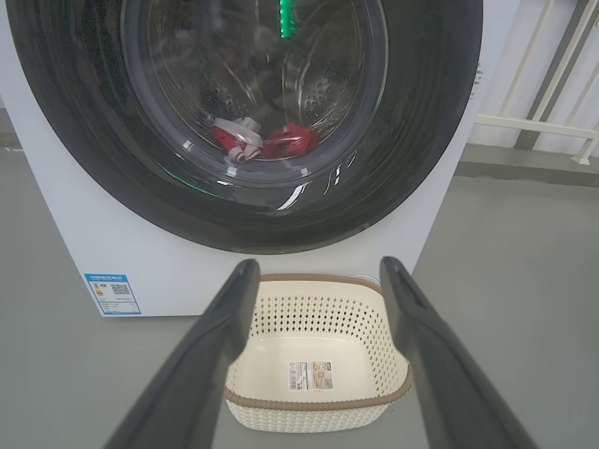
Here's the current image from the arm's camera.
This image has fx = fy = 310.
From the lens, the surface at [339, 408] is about 0.36 meters away.
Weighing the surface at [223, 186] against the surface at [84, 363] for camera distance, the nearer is the surface at [223, 186].
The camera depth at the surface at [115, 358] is 0.55 meters.
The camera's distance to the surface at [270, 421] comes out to 0.40 meters.
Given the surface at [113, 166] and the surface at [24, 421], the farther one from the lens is the surface at [24, 421].
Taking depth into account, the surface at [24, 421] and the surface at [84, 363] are 0.10 meters apart.
